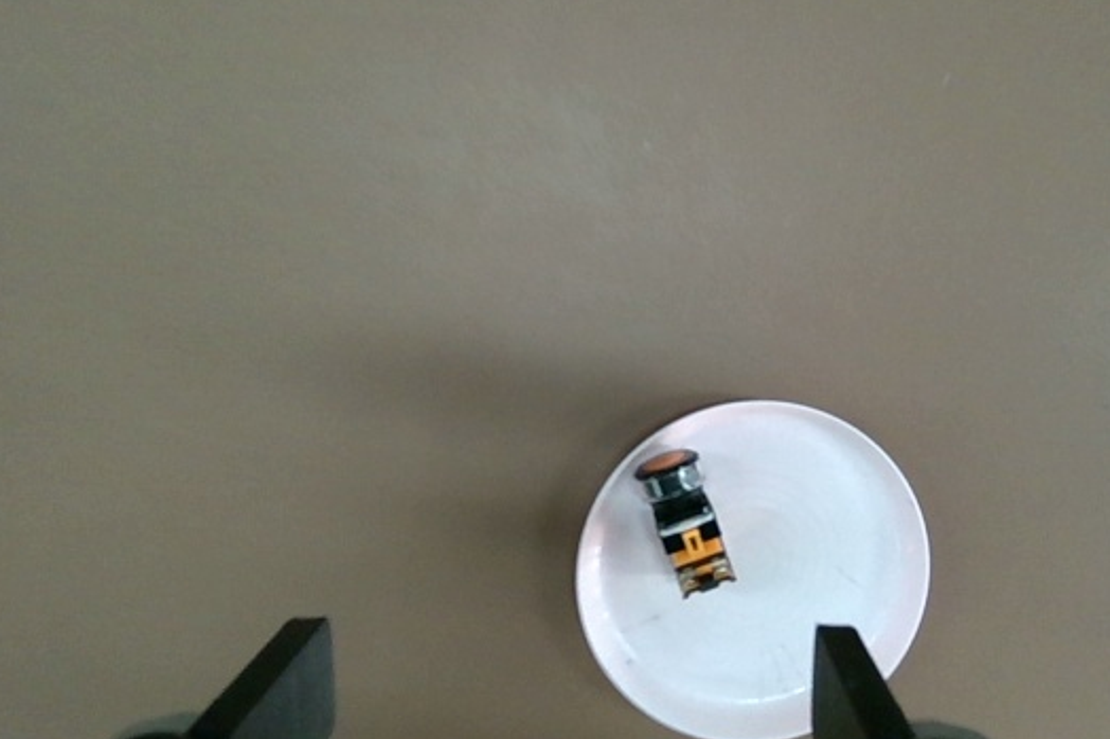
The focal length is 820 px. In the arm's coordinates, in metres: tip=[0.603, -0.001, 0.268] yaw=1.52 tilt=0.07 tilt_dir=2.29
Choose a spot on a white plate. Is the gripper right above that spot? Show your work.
White plate: at (820, 513)
Where the gripper would land: (583, 426)
Error right in the picture ~ 0.126 m
Error up in the picture ~ -0.050 m
Picture right, in the arm's axes = (cos(yaw), sin(yaw)) = (cos(1.52), sin(1.52)) = (0.051, 0.999)
Picture up, in the arm's axes = (-sin(yaw), cos(yaw)) = (-0.999, 0.051)
Move = error right * picture right + error up * picture up = 0.126 * (0.051, 0.999) + (-0.050) * (-0.999, 0.051) = (0.056, 0.123) m
Goal = tip + move = (0.603, -0.001) + (0.056, 0.123) = (0.659, 0.122) m
Distance to move = sqrt(0.056**2 + 0.123**2) = 0.135 m
Lined up (within 0.02 m)? 0.135 >= 0.02, so no
